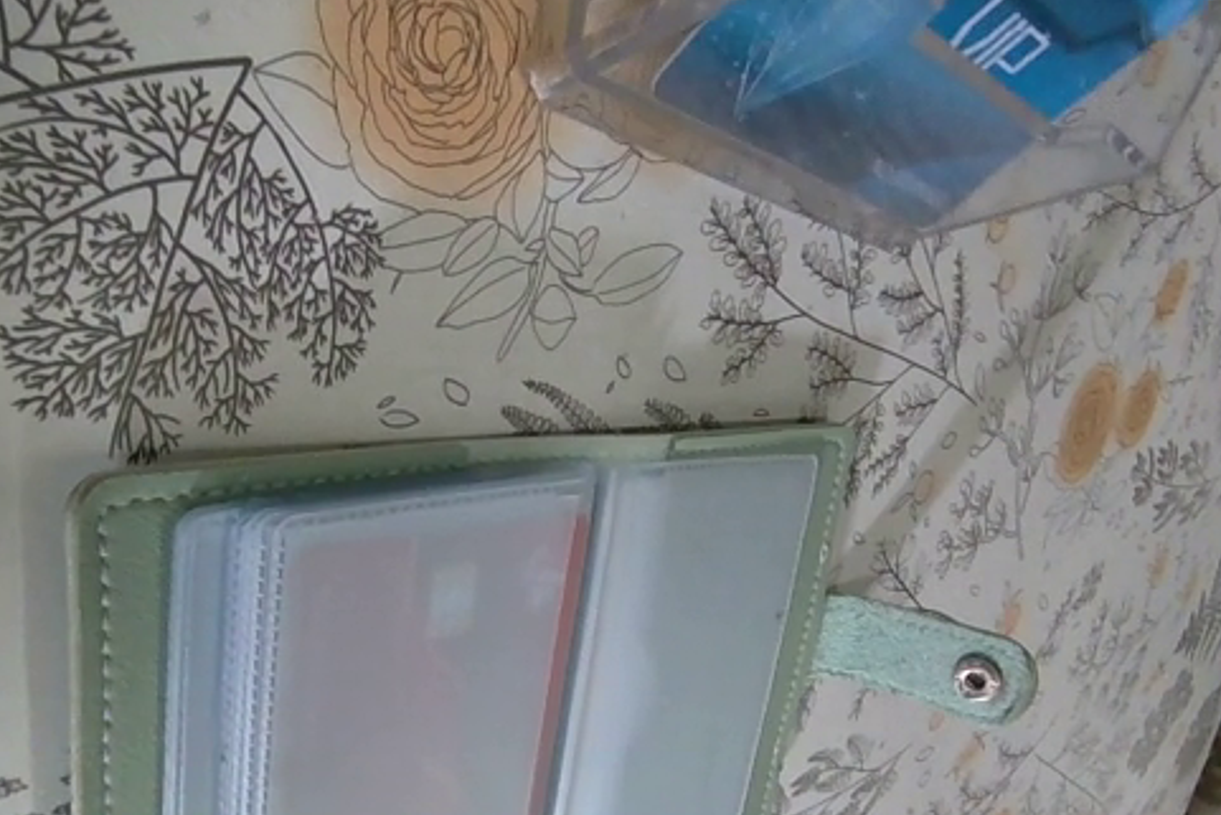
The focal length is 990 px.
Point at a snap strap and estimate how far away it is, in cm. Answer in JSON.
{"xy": [917, 661], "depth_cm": 22.7}
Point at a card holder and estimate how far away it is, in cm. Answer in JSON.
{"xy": [123, 732], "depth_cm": 12.0}
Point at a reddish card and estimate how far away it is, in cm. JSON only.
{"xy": [425, 684], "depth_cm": 14.4}
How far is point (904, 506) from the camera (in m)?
0.246
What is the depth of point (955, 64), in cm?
15.4
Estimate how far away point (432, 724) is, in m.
0.147
